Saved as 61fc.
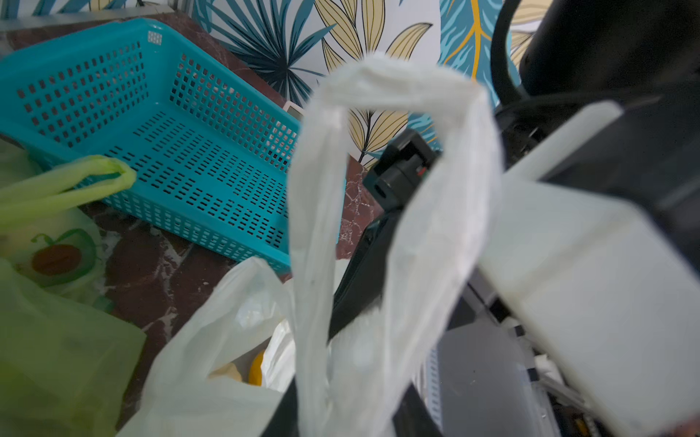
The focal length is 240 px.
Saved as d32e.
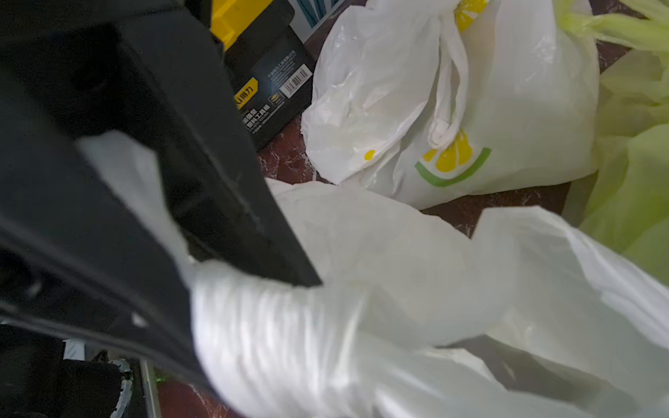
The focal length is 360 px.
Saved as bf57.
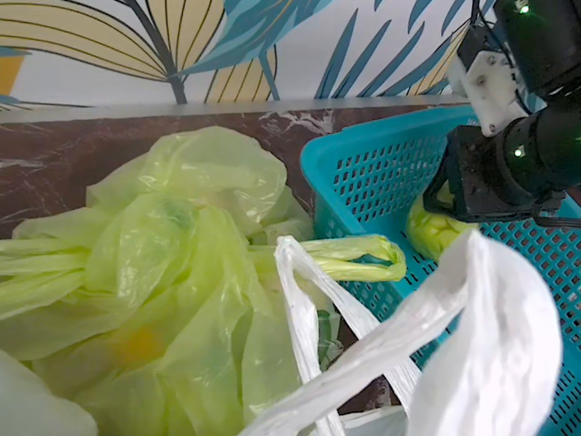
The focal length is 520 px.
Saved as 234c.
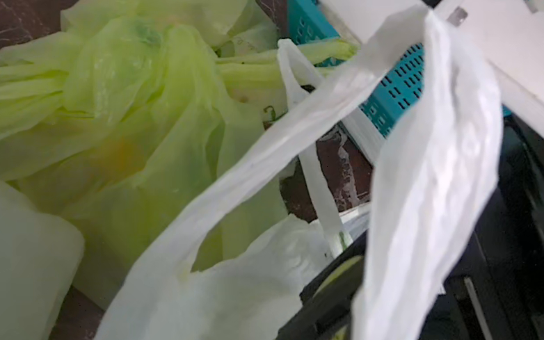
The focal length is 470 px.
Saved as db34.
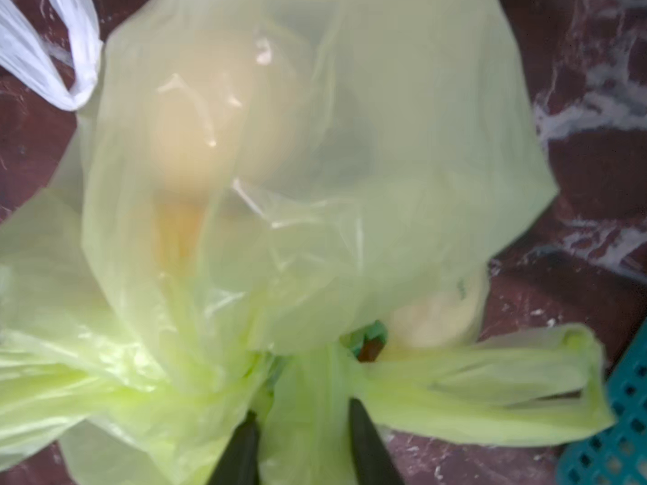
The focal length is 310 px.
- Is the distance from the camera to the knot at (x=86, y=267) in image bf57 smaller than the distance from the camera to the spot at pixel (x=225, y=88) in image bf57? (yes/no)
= Yes
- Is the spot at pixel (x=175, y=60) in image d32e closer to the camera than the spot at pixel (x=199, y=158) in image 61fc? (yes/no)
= Yes
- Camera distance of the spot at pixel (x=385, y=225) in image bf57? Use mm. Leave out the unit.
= 528
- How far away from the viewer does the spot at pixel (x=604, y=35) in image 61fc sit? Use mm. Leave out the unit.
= 87
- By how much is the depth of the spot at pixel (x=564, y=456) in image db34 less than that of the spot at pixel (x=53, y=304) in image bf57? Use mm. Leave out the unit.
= 105
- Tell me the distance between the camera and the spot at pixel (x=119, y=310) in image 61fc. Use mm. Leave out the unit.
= 258
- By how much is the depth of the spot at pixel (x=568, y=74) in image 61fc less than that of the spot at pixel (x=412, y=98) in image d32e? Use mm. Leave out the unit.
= 186
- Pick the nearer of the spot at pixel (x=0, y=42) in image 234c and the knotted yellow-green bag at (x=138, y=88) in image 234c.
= knotted yellow-green bag at (x=138, y=88) in image 234c
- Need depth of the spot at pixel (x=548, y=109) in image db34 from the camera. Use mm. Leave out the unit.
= 166
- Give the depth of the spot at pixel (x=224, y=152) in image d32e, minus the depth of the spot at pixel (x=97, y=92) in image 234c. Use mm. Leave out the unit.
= -177
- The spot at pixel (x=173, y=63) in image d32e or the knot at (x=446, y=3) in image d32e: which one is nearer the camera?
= spot at pixel (x=173, y=63) in image d32e
